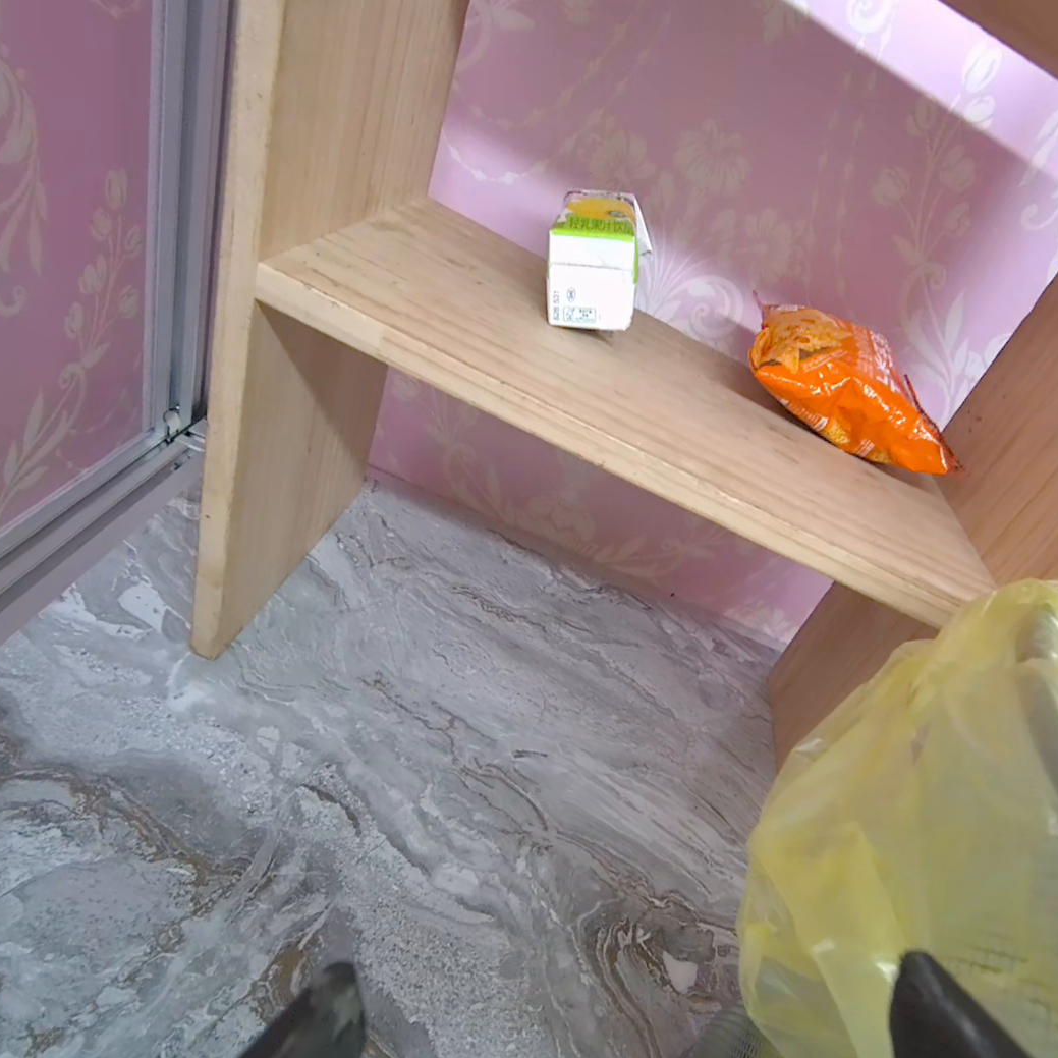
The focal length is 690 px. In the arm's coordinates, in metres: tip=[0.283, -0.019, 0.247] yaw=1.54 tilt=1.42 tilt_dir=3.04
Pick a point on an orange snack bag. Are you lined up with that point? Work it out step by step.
Orange snack bag: pixel (818, 358)
Going straight down, the gripper lands: below the picture
Gap right in the picture ~ 0.109 m
Gap up in the picture ~ 0.342 m
Picture right, in the arm's axes = (cos(yaw), sin(yaw)) = (cos(1.54), sin(1.54)) = (0.031, 1.000)
Picture up, in the arm's axes = (-sin(yaw), cos(yaw)) = (-1.000, 0.031)
Move = gap right * picture right + gap up * picture up = 0.109 * (0.031, 1.000) + 0.342 * (-1.000, 0.031) = (-0.339, 0.120) m
Goal = tip + move = (0.283, -0.019) + (-0.339, 0.120) = (-0.056, 0.101) m
Length of the move = sqrt((-0.339)**2 + 0.120**2) = 0.360 m
Lined up (within 0.02 m)? 0.360 >= 0.02, so no
